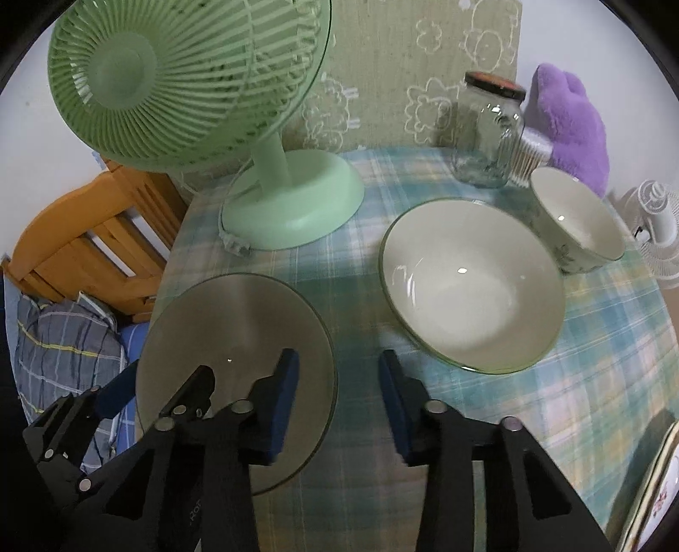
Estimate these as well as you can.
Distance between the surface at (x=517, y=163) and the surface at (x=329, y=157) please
25.1 cm
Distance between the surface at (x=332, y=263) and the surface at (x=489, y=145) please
21.4 cm
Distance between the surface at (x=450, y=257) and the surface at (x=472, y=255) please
1.9 cm
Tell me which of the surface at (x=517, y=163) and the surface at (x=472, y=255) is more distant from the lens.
the surface at (x=517, y=163)
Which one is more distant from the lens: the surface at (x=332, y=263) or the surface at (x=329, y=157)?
the surface at (x=329, y=157)
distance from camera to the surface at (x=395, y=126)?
31.4 cm
